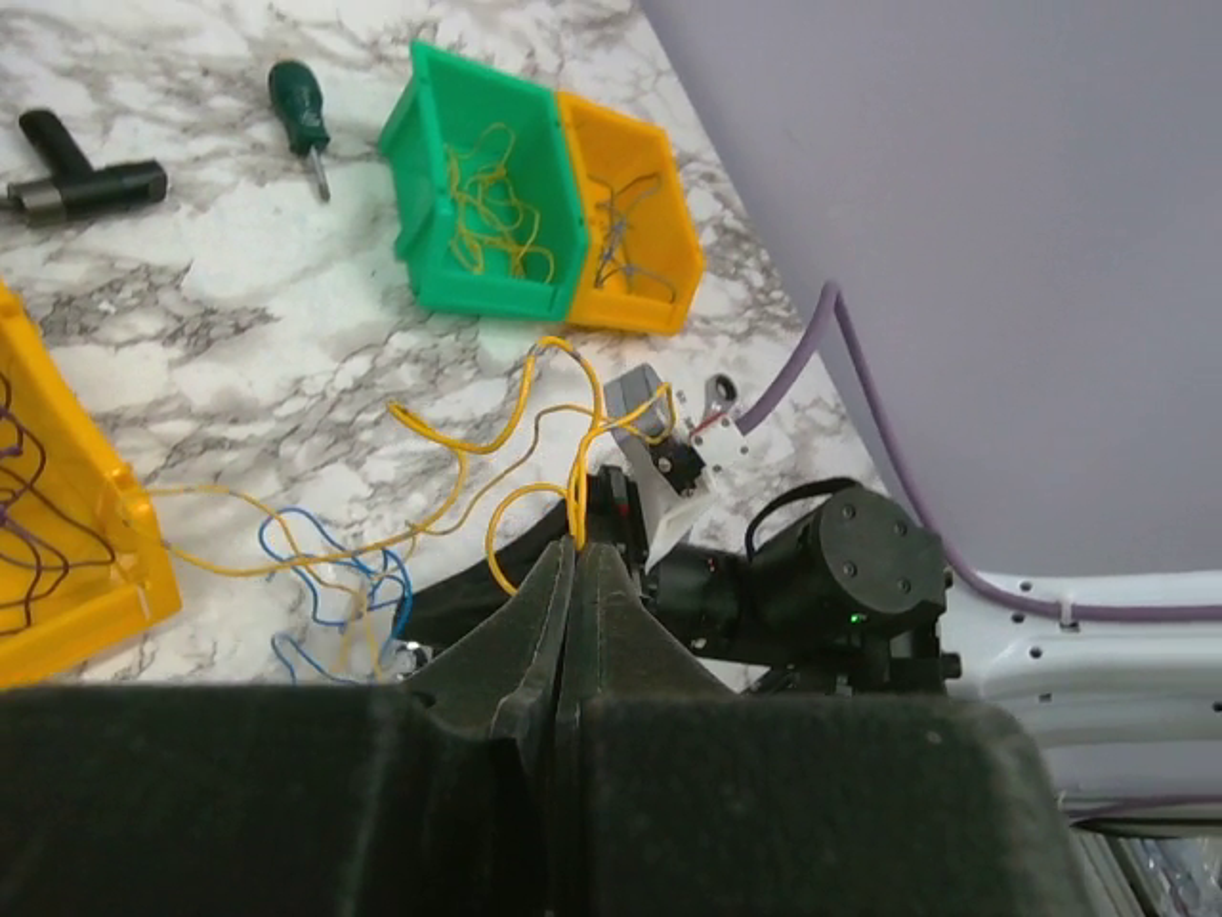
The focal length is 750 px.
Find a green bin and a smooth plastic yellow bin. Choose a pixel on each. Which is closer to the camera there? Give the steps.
Green bin: at (455, 104), depth ~ 56.2 cm
Smooth plastic yellow bin: at (617, 151), depth ~ 65.6 cm
Comparison: 56.2 < 65.6
Closer to the camera: green bin
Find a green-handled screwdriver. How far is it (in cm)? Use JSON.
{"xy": [294, 90], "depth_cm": 50.3}
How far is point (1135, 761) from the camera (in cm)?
71.4
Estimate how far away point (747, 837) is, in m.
0.029
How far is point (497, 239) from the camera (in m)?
0.594
